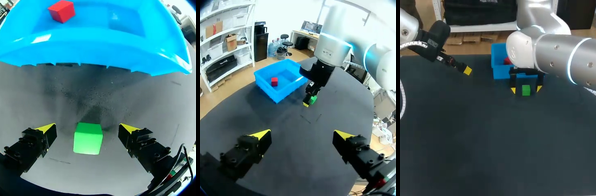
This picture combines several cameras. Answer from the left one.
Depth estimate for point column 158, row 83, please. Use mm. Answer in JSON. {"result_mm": 113}
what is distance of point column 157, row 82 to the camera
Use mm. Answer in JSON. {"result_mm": 112}
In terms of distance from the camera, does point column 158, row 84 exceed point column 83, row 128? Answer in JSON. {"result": true}
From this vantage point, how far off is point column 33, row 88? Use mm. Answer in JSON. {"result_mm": 100}
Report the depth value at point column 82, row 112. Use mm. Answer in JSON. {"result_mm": 109}
